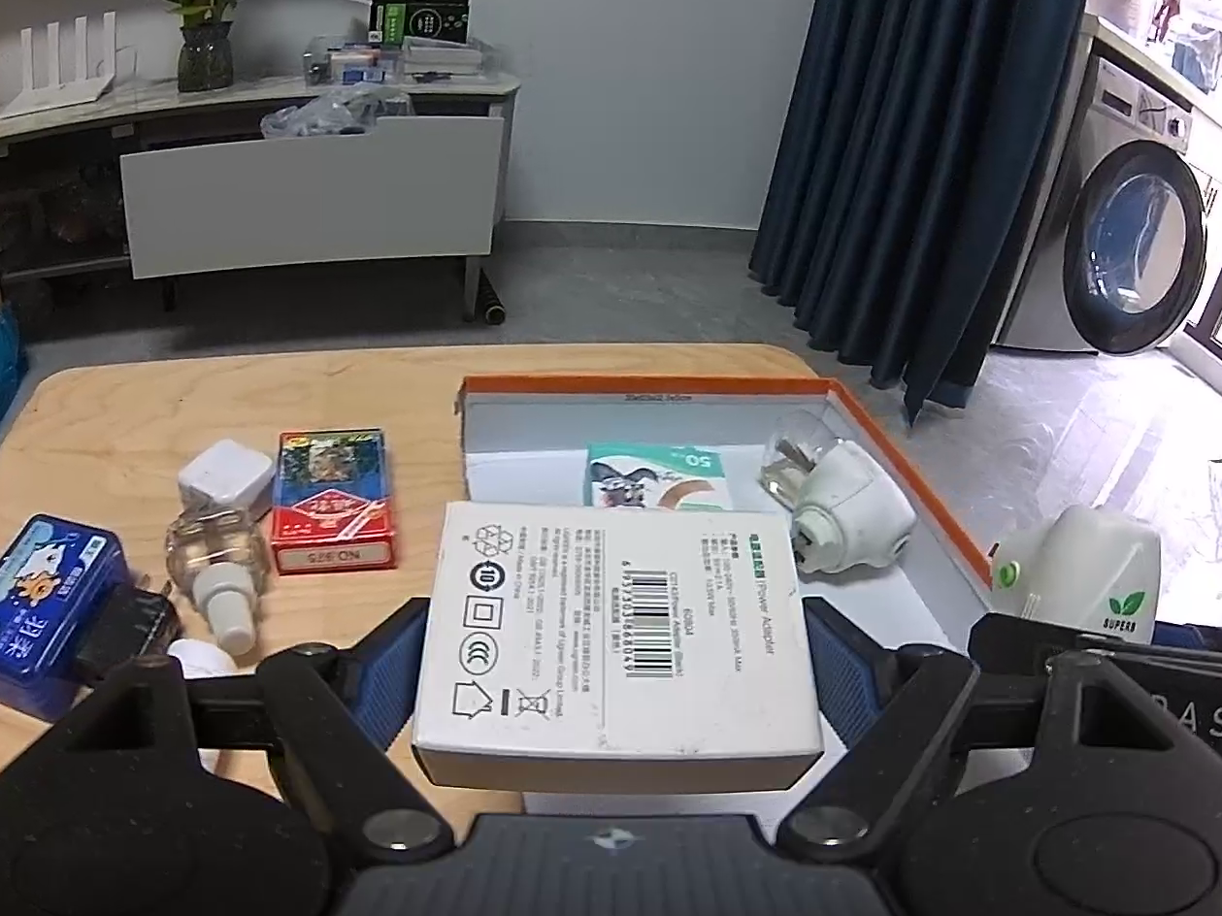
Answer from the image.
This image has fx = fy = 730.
Which vertical direction in the frame gets the red card pack over to the washing machine at pixel x=1127, y=251?
A: down
B: up
B: up
the move from the washing machine at pixel x=1127, y=251 to the white charger at pixel x=226, y=474 in camera left/right, up/down, forward/back?
A: right by 142 centimeters; down by 49 centimeters; back by 107 centimeters
B: left by 142 centimeters; up by 49 centimeters; back by 107 centimeters
C: left by 142 centimeters; down by 49 centimeters; back by 107 centimeters
D: right by 142 centimeters; up by 49 centimeters; back by 107 centimeters
C: left by 142 centimeters; down by 49 centimeters; back by 107 centimeters
Based on the photo, is the white power adapter box at pixel x=617, y=635 too wide to grip with fingers that open to 5.5 centimeters?
A: No
B: Yes
B: Yes
quick one: does the blue box at pixel x=35, y=605 move right or left to get to the washing machine at pixel x=1127, y=251?
A: left
B: right
B: right
If the robot picked up the black adapter, would it need to carry it left or right to reach the red card pack?
A: left
B: right
B: right
Seen from the wrist camera, is moving the white power adapter box at pixel x=617, y=635 toward the white charger a move to the right or to the left?
A: right
B: left
B: left
If the white power adapter box at pixel x=617, y=635 is your reference, is the white charger up or down in this image?
A: down
B: up
B: up
Along the camera's depth axis, is the red card pack farther or closer than the white power adapter box at pixel x=617, y=635?
A: farther
B: closer
A: farther
